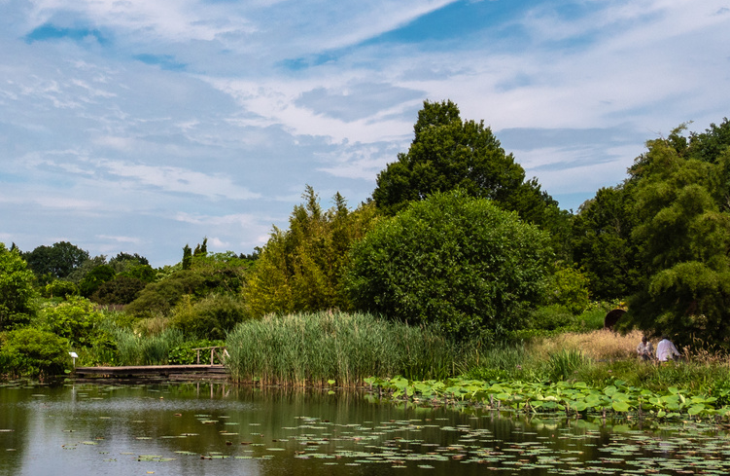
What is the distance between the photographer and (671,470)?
1143 cm

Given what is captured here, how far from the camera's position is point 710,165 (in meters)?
28.6

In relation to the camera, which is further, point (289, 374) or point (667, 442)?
point (289, 374)

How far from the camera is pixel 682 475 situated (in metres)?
11.0

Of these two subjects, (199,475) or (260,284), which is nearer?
(199,475)

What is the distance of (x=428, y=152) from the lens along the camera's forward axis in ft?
131

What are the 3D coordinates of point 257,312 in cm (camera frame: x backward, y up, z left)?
(-3086, -246, 361)

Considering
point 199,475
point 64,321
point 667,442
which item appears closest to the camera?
point 199,475

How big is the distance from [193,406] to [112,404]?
1787 mm

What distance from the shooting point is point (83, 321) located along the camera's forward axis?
28.0 meters

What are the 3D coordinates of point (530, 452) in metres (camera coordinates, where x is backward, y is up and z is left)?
(-12.93, -2.77, -2.10)

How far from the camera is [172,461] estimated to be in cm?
1215

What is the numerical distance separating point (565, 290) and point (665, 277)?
1515 cm

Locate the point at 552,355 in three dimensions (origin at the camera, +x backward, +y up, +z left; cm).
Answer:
(-2285, -269, -425)

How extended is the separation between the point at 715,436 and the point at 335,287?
50.8ft

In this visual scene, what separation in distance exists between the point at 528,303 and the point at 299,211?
9.09 m

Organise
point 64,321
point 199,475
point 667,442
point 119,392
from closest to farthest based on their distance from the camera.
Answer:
point 199,475 < point 667,442 < point 119,392 < point 64,321

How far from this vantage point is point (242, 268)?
41985 mm

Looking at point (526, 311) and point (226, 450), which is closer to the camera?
point (226, 450)

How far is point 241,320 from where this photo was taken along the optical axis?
32.3 m

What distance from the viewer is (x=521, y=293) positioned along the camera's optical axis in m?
24.4

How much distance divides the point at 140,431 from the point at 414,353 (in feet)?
31.7

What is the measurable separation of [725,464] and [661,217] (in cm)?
1562
